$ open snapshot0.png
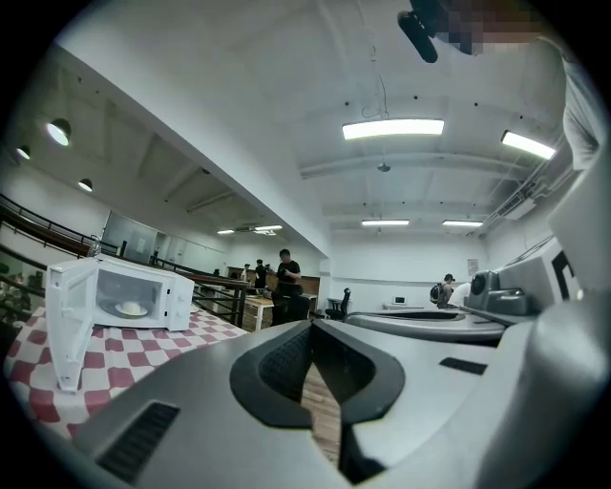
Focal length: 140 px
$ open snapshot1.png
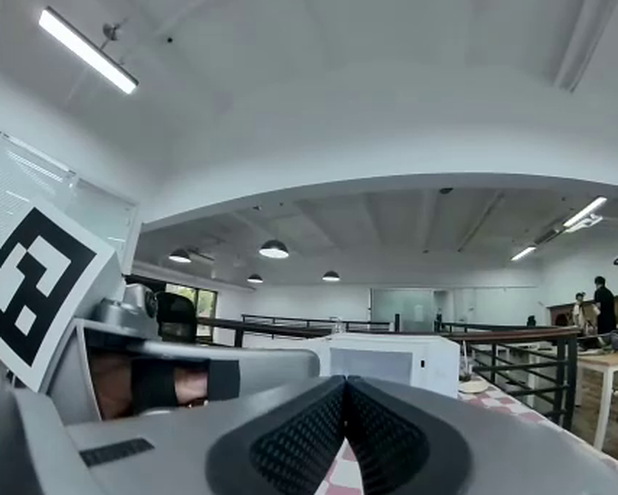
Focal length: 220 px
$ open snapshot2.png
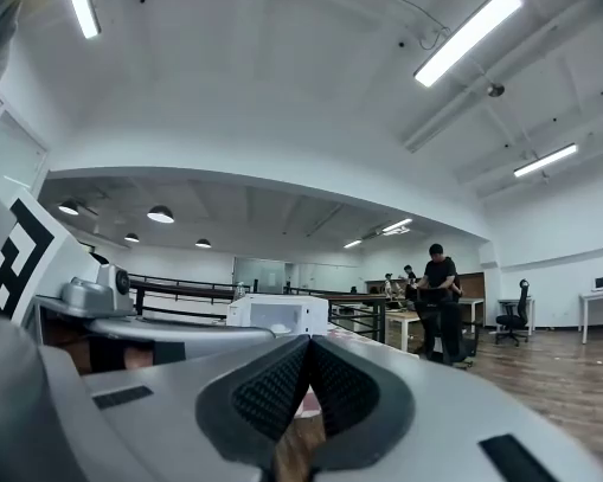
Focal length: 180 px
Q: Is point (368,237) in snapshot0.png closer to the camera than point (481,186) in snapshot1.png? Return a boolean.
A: False
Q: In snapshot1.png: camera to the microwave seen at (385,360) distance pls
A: 0.80 metres
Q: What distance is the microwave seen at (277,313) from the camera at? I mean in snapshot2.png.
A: 1.11 metres
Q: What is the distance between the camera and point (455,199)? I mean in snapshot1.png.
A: 3.31 metres
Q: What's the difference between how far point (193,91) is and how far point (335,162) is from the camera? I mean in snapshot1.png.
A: 0.72 metres
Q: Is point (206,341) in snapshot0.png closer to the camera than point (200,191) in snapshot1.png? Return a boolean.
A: True
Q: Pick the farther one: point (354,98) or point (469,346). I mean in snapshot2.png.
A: Point (354,98)
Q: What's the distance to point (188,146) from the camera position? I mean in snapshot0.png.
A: 0.99 metres
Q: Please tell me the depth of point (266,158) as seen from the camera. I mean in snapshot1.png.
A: 2.16 metres
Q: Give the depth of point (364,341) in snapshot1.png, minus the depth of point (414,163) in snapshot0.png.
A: -1.41 metres
